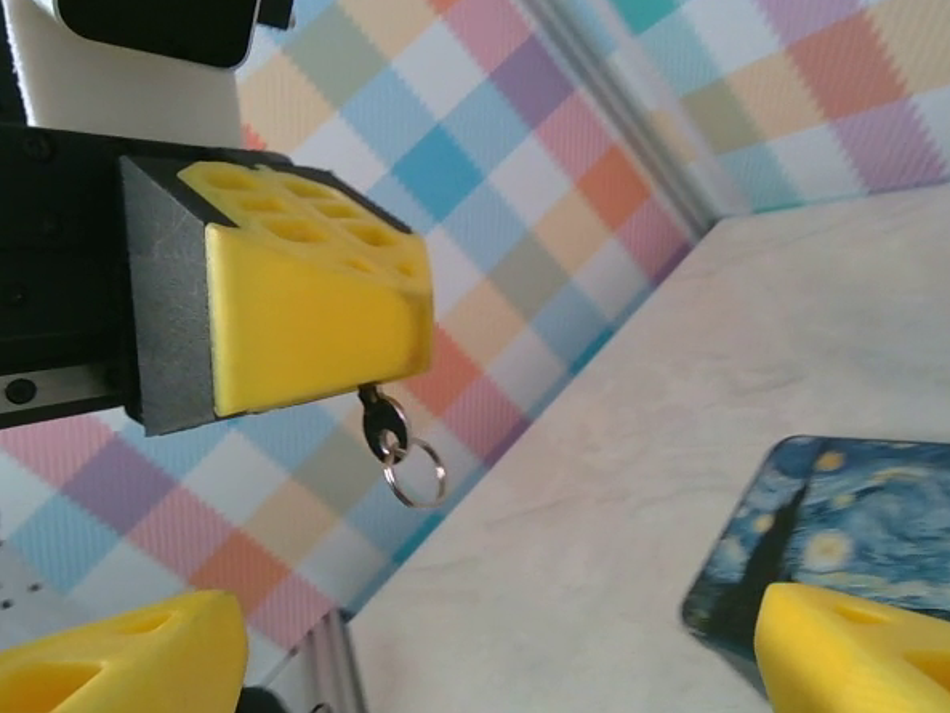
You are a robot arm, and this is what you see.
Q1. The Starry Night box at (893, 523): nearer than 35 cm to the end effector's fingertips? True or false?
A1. True.

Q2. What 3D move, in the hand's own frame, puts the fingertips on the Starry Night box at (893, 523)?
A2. 17.7 cm to the right, 10.6 cm down and 15.4 cm forward.

